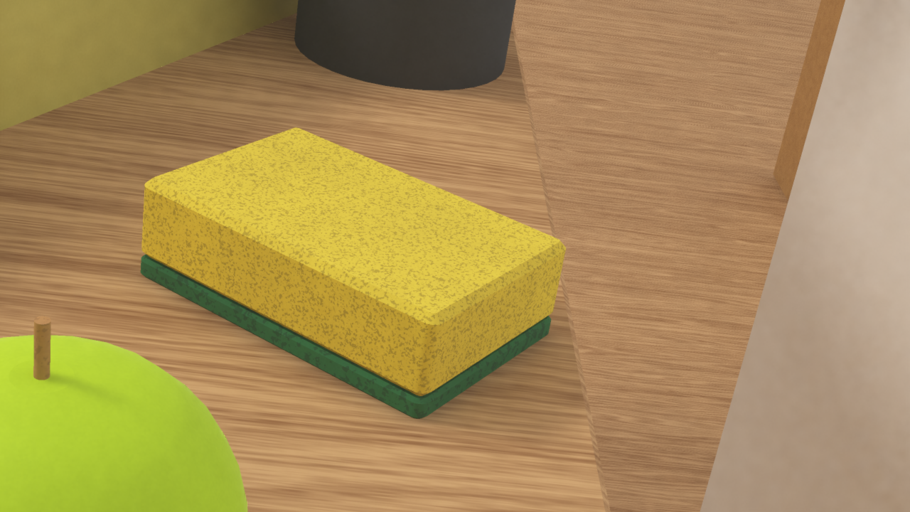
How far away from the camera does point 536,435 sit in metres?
0.34

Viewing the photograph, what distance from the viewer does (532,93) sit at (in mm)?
2711

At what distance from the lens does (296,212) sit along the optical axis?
359mm

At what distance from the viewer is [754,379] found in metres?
1.32

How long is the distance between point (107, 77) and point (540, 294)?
206mm

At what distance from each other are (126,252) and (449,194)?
3.63 inches

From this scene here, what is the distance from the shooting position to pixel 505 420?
340 mm

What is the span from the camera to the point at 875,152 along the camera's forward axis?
1.09 m

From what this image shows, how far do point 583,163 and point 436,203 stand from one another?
207.1 centimetres

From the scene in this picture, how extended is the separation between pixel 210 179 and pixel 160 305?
0.118 ft

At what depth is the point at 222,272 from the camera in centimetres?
35.7

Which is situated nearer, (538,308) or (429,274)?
(429,274)

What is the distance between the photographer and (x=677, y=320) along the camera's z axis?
1964 millimetres

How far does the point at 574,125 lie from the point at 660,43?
637 millimetres

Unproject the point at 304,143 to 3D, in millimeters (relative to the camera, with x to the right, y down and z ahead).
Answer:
(-44, -33, 400)

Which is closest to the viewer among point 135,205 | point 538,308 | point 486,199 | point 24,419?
point 24,419

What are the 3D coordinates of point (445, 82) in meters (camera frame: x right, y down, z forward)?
(-0.004, -0.068, 0.538)

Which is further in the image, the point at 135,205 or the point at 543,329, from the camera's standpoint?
the point at 135,205

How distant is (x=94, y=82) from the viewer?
1.588ft

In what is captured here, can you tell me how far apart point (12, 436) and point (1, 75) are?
0.855ft

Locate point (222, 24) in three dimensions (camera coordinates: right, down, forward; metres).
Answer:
(-0.092, -0.092, 0.547)

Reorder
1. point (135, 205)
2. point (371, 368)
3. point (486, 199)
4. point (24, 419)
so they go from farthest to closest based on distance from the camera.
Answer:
point (486, 199) → point (135, 205) → point (371, 368) → point (24, 419)

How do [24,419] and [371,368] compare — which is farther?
[371,368]
